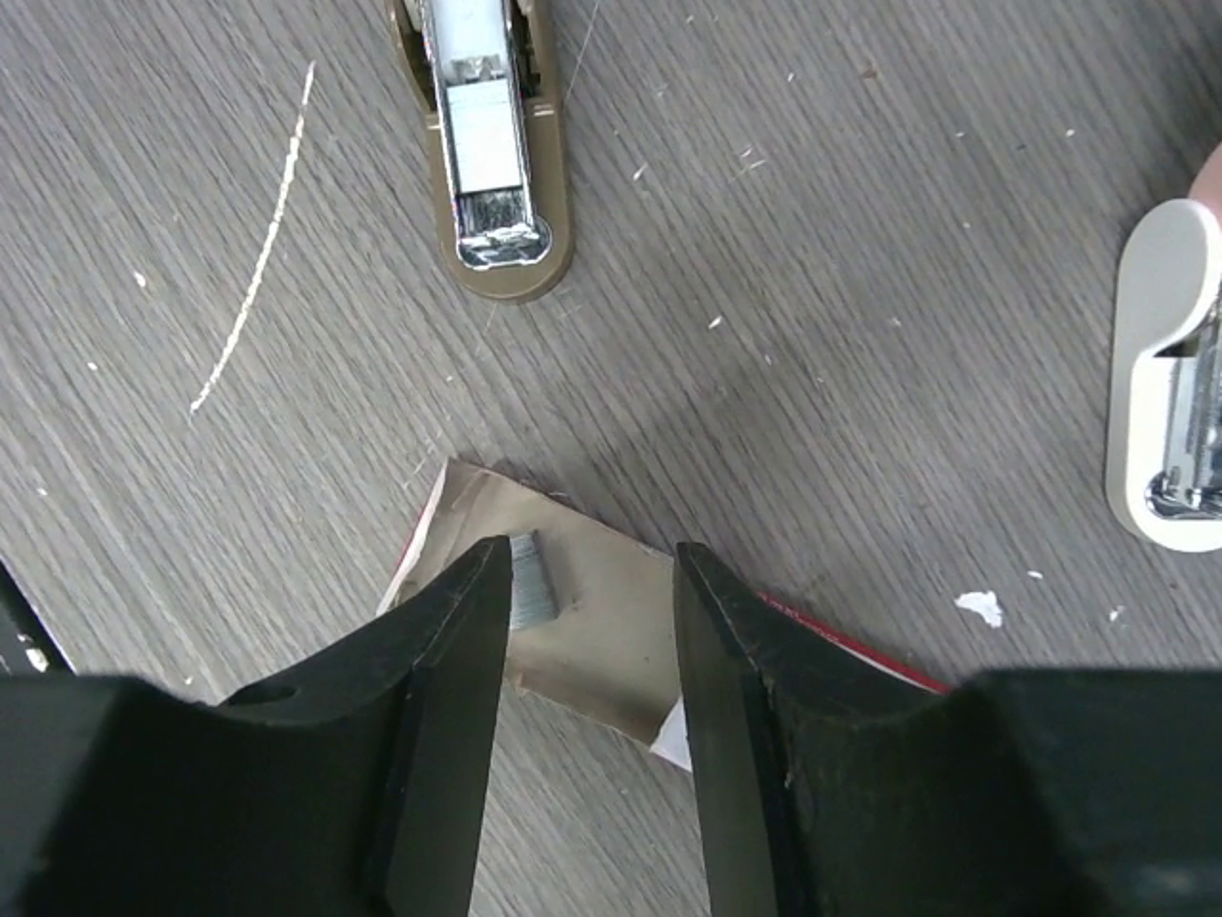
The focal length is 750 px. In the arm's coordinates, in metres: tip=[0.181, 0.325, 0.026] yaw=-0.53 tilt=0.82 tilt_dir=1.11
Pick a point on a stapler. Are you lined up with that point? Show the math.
Stapler: at (482, 67)
Going straight down, the gripper lands at: (595, 545)
Error right in the picture ≈ -0.018 m
Error up in the picture ≈ 0.092 m
Picture right, in the arm's axes = (cos(yaw), sin(yaw)) = (cos(-0.53), sin(-0.53)) = (0.863, -0.506)
Picture up, in the arm's axes = (-sin(yaw), cos(yaw)) = (0.506, 0.863)
Move = error right × picture right + error up × picture up = -0.018 × (0.863, -0.506) + 0.092 × (0.506, 0.863) = (0.031, 0.089) m
Target = tip + move = (0.181, 0.325) + (0.031, 0.089) = (0.212, 0.414) m
Distance to move = √(0.031² + 0.089²) = 0.094 m
Lined up (within 0.02 m)? 0.094 ≥ 0.02, so no
